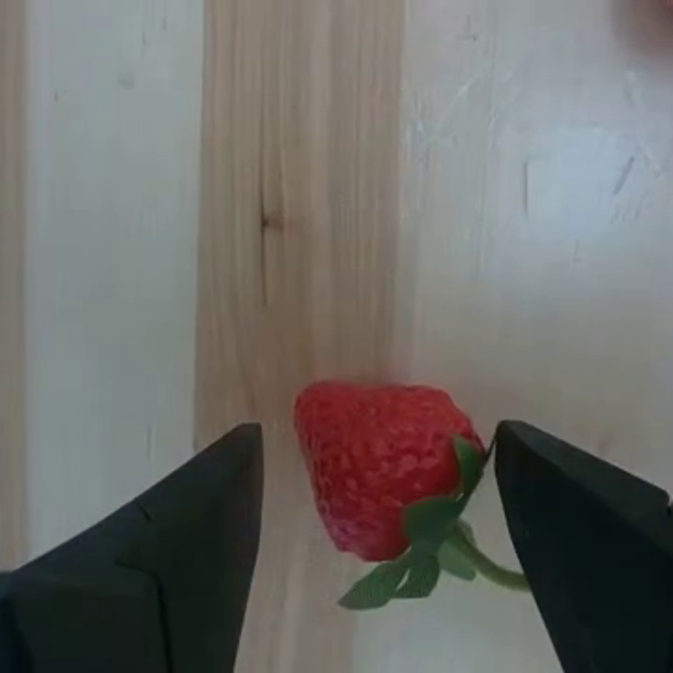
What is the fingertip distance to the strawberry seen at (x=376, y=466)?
About 0.7 centimeters
